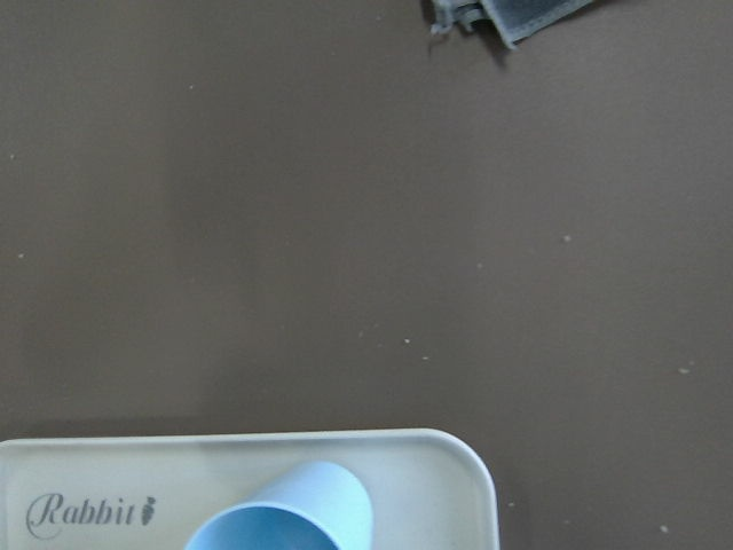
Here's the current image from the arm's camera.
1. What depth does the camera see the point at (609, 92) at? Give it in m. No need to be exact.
0.27
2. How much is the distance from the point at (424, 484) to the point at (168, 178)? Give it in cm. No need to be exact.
22
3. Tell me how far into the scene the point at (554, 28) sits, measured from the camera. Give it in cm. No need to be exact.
27
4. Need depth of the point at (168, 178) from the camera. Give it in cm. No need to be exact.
31
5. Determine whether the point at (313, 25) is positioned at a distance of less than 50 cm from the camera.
Yes
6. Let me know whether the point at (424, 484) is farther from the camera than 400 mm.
No
